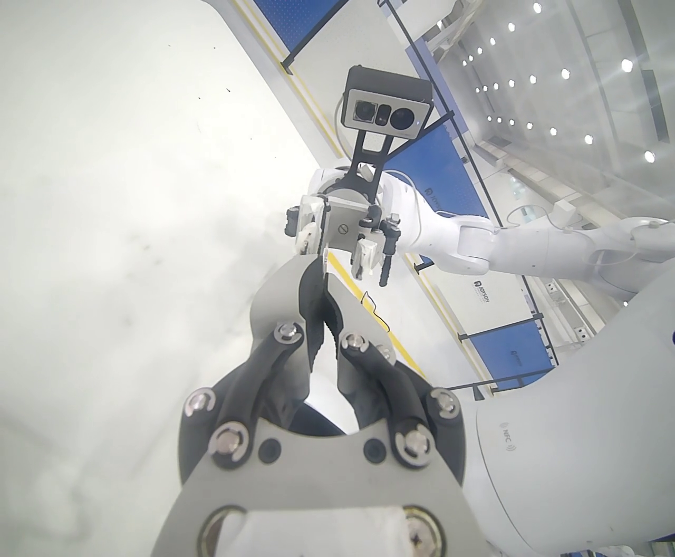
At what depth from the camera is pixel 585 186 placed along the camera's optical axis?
5.250 m

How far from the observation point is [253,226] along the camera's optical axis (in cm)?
38.3

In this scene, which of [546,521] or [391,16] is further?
[391,16]

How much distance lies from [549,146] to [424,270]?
5.455 metres

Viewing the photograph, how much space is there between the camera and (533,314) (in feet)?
11.406

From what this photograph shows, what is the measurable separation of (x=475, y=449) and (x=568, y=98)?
7357mm

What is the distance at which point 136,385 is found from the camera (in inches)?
7.82

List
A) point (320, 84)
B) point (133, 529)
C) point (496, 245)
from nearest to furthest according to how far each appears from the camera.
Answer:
point (133, 529) → point (496, 245) → point (320, 84)

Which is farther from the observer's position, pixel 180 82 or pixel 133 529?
pixel 180 82

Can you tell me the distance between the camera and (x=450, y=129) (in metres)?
2.541

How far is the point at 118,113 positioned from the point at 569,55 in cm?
720.3

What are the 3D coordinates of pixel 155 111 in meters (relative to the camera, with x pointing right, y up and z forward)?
(-0.223, 0.217, 0.311)

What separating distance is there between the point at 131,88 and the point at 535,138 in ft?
27.993

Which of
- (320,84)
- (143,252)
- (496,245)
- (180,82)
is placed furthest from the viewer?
(320,84)

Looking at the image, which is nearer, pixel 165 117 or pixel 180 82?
pixel 165 117

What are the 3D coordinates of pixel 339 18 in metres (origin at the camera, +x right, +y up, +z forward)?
(0.115, 2.439, 2.215)

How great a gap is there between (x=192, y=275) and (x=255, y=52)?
300.0 cm

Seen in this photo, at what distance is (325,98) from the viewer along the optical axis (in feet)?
8.802

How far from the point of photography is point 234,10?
229.6 cm

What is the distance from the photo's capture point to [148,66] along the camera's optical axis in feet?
1.074

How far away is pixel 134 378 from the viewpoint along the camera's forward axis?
19.8 centimetres

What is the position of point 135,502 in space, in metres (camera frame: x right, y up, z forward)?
(-0.141, -0.164, 0.168)

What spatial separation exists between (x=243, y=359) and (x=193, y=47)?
1.791ft
